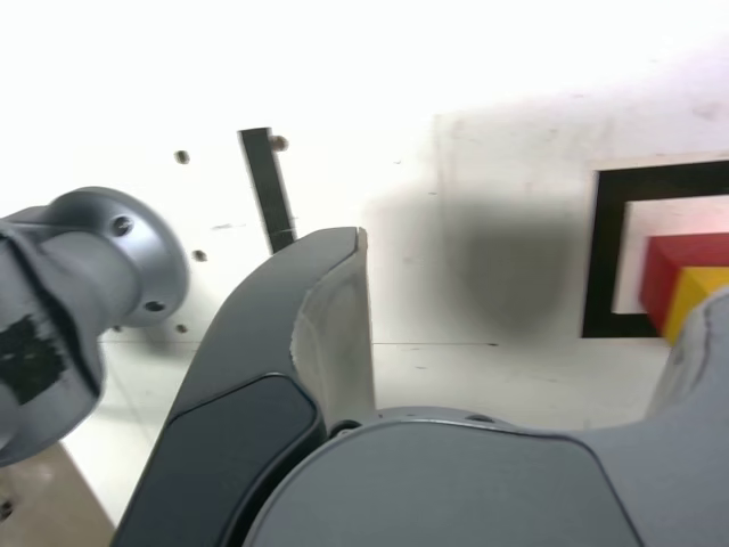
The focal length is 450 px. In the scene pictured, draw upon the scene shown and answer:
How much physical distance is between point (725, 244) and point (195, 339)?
336 millimetres

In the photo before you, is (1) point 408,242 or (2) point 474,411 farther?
(2) point 474,411

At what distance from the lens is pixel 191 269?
0.307 m

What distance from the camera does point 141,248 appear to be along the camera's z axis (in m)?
0.285

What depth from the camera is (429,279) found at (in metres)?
0.276

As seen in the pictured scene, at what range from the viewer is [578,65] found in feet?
0.678

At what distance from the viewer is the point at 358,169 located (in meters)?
0.250

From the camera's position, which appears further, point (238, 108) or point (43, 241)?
point (43, 241)

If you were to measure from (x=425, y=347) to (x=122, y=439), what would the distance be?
12.43 inches

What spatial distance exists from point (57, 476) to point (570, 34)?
2389 millimetres

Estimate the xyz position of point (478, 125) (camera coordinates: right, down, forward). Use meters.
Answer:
(0.060, -0.076, 0.227)

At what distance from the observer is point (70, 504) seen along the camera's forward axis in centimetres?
196.3

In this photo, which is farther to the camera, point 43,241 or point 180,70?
point 43,241

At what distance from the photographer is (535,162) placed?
0.231 metres

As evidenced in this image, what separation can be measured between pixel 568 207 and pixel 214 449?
0.747 ft

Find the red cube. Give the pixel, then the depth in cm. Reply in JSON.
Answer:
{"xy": [684, 263], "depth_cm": 20.8}

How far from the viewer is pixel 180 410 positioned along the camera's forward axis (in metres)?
0.072

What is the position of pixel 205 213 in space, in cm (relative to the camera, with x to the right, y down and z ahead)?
(-9.9, -3.9, 28.3)
